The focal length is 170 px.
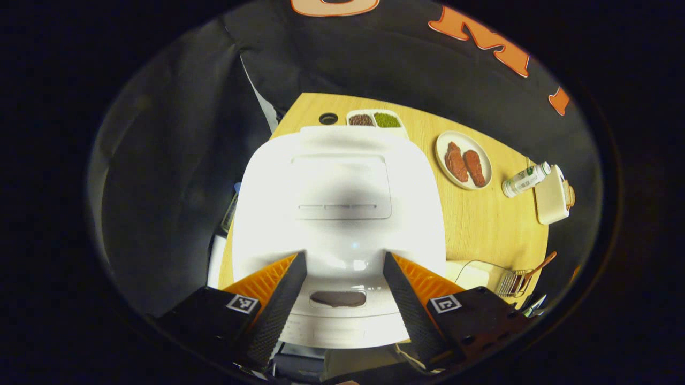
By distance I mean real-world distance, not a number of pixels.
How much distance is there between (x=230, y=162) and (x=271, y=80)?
0.509 metres

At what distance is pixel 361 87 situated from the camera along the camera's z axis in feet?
1.667

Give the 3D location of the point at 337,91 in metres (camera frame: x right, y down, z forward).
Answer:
(-0.023, -0.476, 0.564)

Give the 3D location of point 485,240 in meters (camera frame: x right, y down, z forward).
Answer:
(0.373, 0.134, 0.321)

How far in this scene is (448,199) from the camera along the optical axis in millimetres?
365

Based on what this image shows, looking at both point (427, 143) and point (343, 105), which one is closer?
point (427, 143)

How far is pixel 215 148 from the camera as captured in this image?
0.579 m

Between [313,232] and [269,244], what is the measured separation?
0.173 ft

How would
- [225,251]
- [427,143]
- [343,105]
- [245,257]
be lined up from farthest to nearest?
[343,105] → [427,143] → [225,251] → [245,257]

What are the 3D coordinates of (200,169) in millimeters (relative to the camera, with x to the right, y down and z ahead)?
(-590, -126, 517)

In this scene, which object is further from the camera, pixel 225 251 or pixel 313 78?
pixel 313 78

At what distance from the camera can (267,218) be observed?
7.13 inches

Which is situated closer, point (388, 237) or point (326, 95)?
point (388, 237)

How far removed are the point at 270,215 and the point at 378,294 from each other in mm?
158

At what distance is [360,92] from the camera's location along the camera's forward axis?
531mm

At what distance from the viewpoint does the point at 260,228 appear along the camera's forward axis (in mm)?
177

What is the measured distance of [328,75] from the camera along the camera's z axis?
1.611 ft

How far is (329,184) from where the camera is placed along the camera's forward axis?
0.651 feet

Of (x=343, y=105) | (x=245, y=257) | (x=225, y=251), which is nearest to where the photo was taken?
(x=245, y=257)

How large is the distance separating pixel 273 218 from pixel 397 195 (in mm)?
147

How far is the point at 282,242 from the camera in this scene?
0.172 metres

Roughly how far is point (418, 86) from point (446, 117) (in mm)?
171

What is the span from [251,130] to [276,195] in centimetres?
86.3
